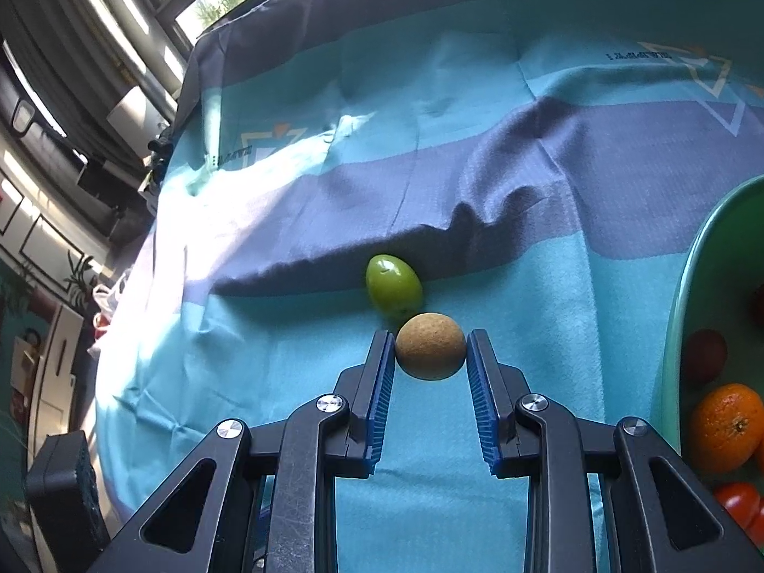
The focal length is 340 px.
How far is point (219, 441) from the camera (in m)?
0.058
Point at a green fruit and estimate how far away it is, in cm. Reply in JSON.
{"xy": [394, 294], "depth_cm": 20.5}
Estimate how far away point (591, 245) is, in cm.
19.4
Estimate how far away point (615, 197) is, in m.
0.211
